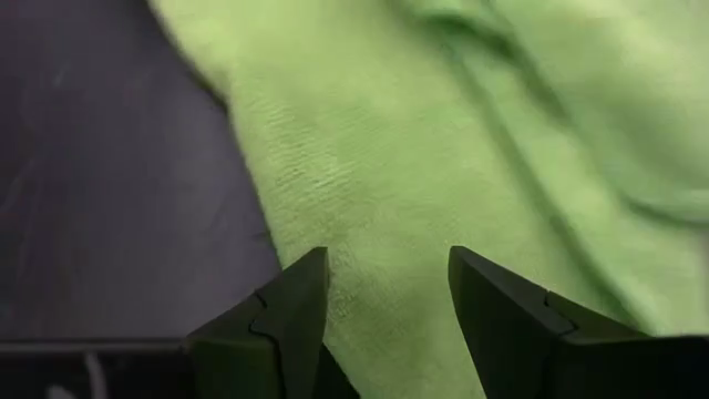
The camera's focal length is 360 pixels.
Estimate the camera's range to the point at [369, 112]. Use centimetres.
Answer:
13.6
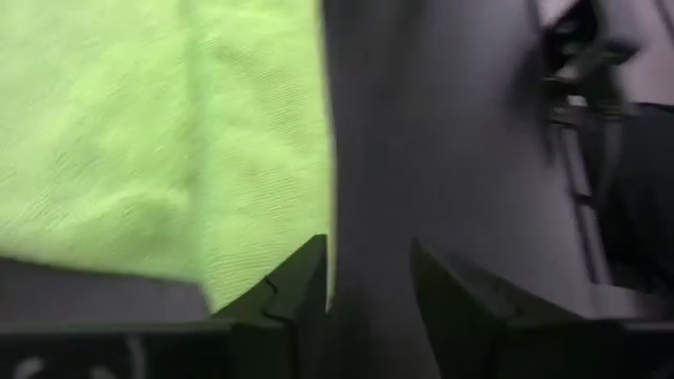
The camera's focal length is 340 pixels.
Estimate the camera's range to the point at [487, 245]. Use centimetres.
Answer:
16.8
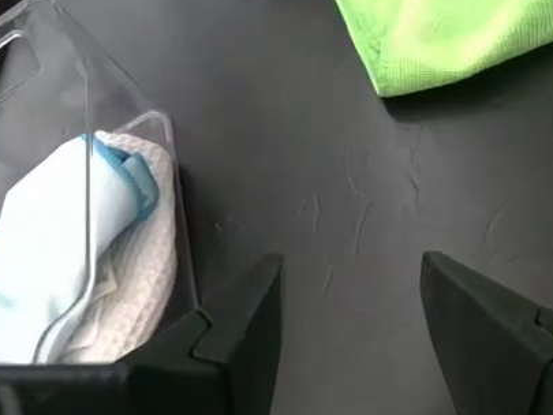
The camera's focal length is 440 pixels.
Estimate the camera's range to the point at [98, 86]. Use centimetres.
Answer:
40.0
